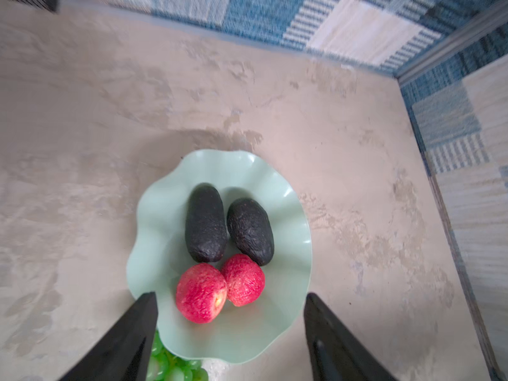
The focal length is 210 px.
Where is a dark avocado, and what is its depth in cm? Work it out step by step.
Location: (205, 221)
Endpoints: (185, 224), (224, 221)
Apparent span = √((224 - 185)² + (224 - 221)²) = 39 px
Physical span ≈ 5.0 cm
Depth = focal length × physical span / apparent span = 210 × 5.0 / 39 = 26.9 cm
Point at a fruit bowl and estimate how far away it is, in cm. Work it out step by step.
Location: (243, 330)
Endpoints: (133, 247), (311, 264)
Apparent span = √((311 - 133)² + (264 - 247)²) = 179 px
Physical span ≈ 22.3 cm
Depth = focal length × physical span / apparent span = 210 × 22.3 / 179 = 26.2 cm
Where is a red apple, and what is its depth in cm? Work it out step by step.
Location: (201, 286)
Endpoints: (178, 283), (224, 303)
Apparent span = √((224 - 178)² + (303 - 283)²) = 50 px
Physical span ≈ 5.3 cm
Depth = focal length × physical span / apparent span = 210 × 5.3 / 50 = 22.3 cm
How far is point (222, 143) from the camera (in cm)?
35.4
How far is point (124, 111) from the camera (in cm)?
31.1
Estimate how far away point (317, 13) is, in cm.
43.3
